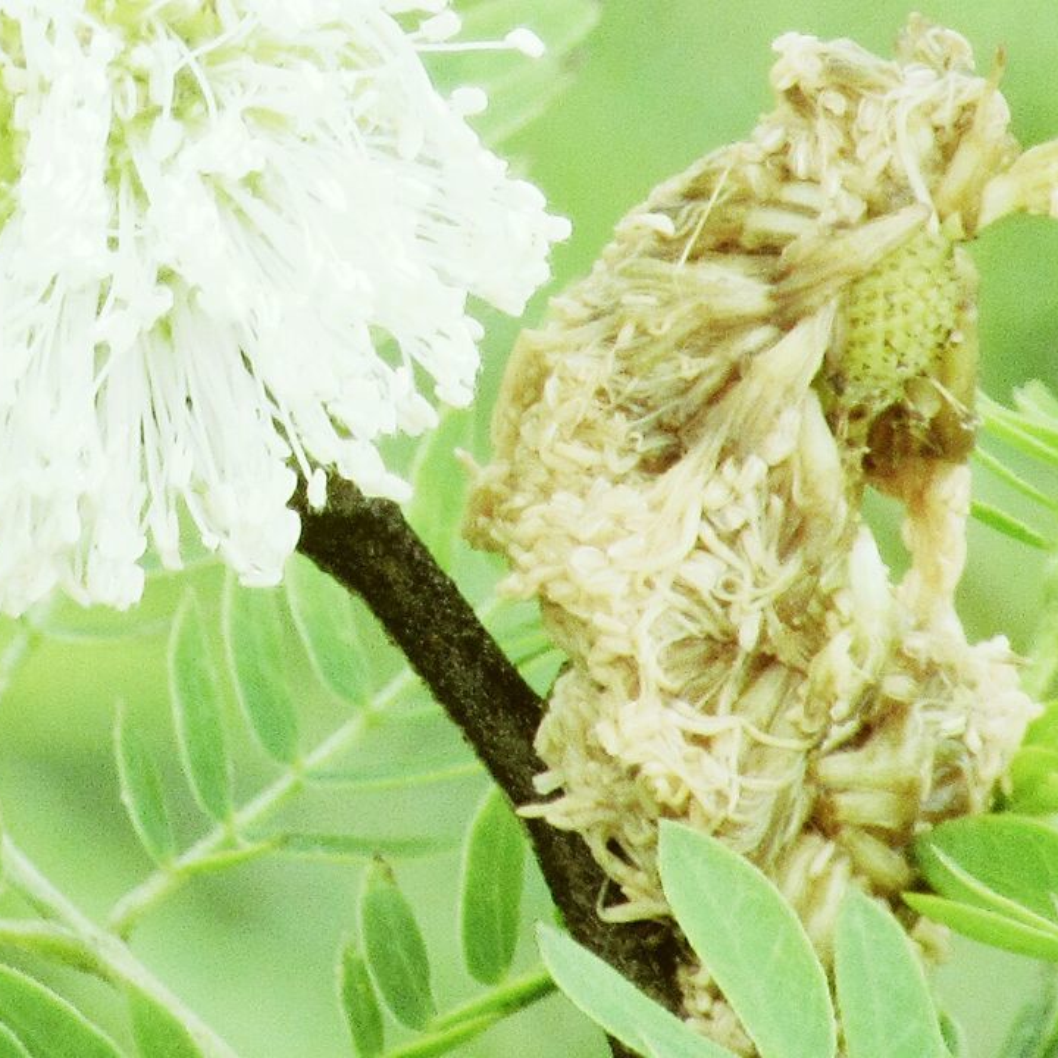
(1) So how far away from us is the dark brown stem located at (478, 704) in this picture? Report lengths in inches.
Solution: about 3.3 in
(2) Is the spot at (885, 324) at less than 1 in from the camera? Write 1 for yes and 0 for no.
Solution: 0
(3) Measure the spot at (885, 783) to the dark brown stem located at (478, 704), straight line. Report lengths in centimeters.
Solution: about 1.2 cm
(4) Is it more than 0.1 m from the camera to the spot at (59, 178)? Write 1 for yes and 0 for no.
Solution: 0
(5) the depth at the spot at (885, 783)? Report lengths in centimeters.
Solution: about 8.0 cm
